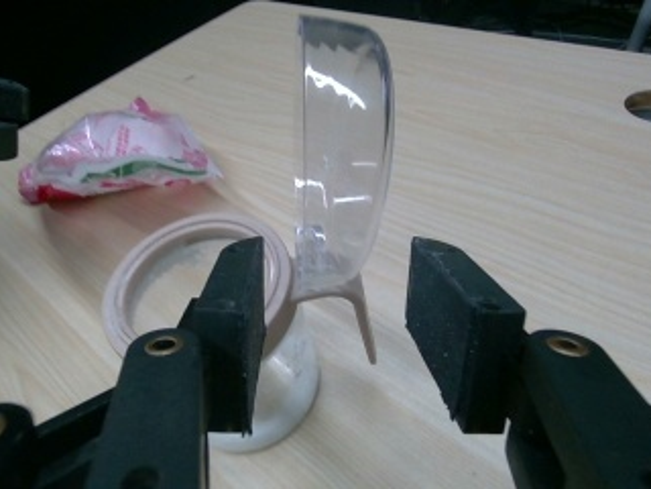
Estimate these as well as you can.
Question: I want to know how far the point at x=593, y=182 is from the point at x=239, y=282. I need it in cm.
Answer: 31.5 cm

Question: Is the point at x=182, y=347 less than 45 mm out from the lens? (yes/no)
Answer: No

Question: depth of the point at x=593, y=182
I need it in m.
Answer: 0.317 m

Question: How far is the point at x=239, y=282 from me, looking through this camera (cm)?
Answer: 8.0 cm

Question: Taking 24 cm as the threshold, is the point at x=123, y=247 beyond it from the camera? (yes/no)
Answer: Yes

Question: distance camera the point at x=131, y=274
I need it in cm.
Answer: 18.4 cm

